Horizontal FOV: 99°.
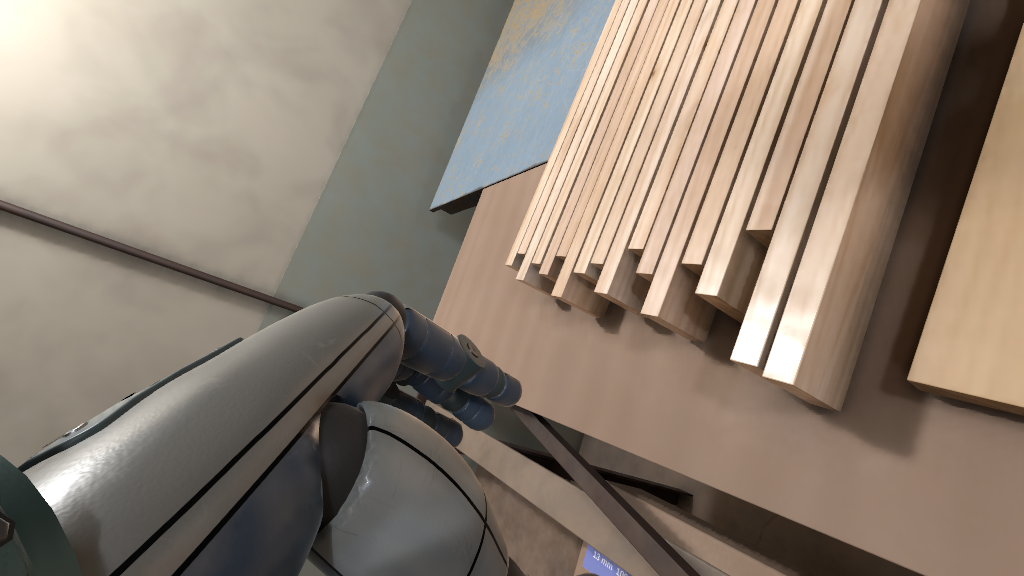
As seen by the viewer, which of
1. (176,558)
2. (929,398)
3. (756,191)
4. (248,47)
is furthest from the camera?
(248,47)

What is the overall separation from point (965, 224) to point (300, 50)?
1.174m

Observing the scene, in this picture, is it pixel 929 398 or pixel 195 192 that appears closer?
pixel 929 398

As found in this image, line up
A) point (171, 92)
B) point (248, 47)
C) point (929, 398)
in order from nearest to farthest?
point (929, 398)
point (171, 92)
point (248, 47)

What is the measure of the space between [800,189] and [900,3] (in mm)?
118

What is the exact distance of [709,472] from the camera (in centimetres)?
28.8

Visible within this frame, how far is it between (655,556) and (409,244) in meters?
0.947

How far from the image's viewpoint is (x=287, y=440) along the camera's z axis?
2.59 inches

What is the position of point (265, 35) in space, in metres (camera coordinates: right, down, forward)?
(-0.541, -0.554, 0.971)

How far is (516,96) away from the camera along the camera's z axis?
2.875ft

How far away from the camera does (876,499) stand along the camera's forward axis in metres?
0.218

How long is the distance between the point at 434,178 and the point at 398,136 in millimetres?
135

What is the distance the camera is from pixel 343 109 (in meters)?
1.056

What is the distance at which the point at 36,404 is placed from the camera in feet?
2.568

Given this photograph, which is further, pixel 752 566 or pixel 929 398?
pixel 752 566

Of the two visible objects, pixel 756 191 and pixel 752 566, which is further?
pixel 752 566

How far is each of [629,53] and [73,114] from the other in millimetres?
988

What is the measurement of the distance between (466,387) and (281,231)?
97.1 centimetres

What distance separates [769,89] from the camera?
0.983ft

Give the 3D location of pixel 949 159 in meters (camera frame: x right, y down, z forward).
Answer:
(0.246, -0.072, 0.249)

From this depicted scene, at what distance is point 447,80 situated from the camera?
1193 millimetres

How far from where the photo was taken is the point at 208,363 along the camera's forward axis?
77 millimetres

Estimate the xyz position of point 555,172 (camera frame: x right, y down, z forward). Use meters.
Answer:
(0.049, -0.131, 0.501)
